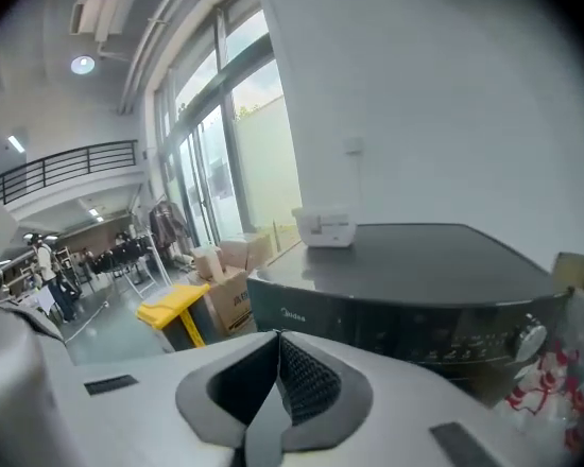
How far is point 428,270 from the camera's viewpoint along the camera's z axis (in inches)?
8.63

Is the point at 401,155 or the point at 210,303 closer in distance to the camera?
the point at 401,155

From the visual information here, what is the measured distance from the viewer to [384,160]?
0.777 metres

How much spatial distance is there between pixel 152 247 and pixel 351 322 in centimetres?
166.8

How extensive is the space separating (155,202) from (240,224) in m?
2.707

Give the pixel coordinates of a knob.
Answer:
(528, 341)

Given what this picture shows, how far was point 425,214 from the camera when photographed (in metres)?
0.727

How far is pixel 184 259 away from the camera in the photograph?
2.819m

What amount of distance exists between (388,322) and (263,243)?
1338 millimetres

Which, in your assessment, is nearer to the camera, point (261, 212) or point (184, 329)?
point (184, 329)

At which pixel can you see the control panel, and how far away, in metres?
(409, 325), 0.159 metres

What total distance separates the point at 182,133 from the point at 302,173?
2693 mm

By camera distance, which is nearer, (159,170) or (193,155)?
(193,155)

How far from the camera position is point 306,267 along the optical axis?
0.310 m

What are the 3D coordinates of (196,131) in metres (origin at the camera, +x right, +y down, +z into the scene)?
(-1.453, -1.647, 2.072)

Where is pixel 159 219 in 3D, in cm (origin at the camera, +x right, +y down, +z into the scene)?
(-238.8, -31.0, 238.6)

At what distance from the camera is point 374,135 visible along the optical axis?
76.8 cm

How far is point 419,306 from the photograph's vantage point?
0.506 feet

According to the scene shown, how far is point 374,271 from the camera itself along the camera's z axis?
252 millimetres
